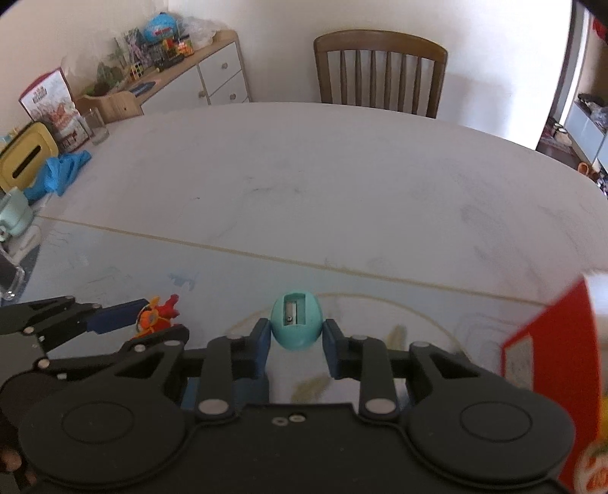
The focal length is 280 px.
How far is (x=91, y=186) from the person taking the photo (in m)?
0.376

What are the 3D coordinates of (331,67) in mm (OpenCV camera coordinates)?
(109, -662, 805)

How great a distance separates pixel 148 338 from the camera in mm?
149

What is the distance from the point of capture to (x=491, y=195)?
26.6 centimetres

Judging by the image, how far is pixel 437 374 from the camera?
6.8 centimetres

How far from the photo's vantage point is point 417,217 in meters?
0.258

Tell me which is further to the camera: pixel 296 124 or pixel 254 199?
pixel 296 124

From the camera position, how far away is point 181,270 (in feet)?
0.833

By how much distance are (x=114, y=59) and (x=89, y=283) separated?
80.5cm

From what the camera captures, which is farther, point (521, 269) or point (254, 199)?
point (254, 199)

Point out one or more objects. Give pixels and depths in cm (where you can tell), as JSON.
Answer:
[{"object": "teal egg-shaped pencil sharpener", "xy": [296, 323], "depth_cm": 13.9}, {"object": "red box", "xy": [551, 342]}, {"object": "glass", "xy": [97, 127]}, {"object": "sideboard", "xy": [205, 72], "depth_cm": 72.0}]

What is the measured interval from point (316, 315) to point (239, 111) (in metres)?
0.411

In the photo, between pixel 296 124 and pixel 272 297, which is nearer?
pixel 272 297

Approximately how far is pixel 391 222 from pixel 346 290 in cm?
8.5

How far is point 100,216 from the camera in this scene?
0.322 meters

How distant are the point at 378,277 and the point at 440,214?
0.334 feet

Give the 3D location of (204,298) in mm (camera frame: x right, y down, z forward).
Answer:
(-82, 34, 235)

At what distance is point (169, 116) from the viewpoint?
1.536 ft
